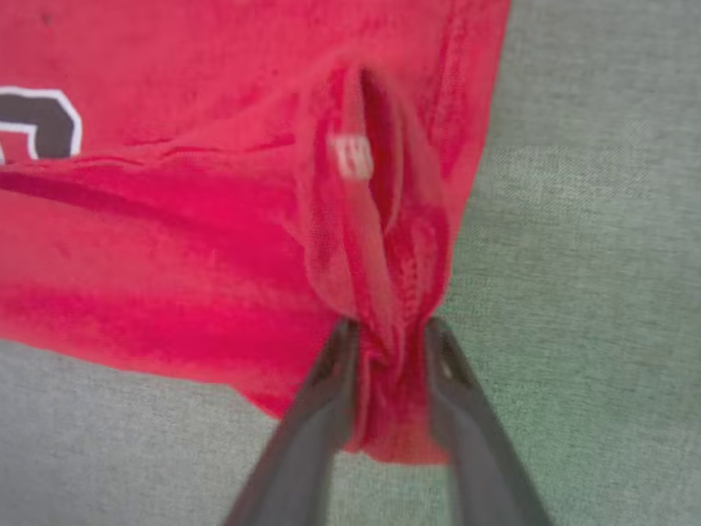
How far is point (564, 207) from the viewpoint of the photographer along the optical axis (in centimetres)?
12.0

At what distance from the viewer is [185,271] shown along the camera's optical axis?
135 mm

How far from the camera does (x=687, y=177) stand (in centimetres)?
11.2

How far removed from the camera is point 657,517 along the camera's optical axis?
0.399 feet

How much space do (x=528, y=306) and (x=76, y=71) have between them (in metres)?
0.169

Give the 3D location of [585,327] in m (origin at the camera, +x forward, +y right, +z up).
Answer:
(0.121, 0.073, -0.020)

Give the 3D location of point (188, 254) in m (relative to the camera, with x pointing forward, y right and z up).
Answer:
(0.134, -0.051, 0.003)

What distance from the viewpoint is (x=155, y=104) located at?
13.6 centimetres

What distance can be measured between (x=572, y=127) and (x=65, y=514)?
24.8 centimetres

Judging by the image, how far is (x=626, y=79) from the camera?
0.115 metres

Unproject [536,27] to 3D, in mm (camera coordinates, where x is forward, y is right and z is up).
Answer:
(120, 58, 74)

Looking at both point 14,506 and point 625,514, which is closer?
point 625,514

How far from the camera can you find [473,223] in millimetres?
125

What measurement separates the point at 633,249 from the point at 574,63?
0.060 metres

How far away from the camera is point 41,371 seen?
170 millimetres

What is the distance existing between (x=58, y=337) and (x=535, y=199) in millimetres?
171

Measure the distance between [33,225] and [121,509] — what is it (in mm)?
117

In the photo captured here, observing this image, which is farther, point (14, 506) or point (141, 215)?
point (14, 506)

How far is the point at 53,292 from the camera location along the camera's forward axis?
0.489 feet

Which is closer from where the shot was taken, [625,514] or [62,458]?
[625,514]

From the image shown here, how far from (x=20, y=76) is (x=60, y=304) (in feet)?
0.264
